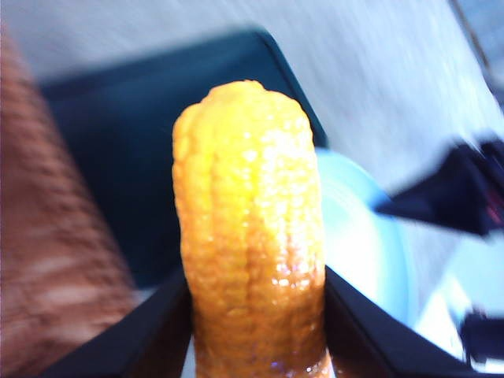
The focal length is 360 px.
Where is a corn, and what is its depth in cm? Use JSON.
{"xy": [250, 228], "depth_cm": 8.8}
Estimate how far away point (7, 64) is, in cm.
19.3
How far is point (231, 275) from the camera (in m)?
0.09
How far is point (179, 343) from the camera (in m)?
0.10
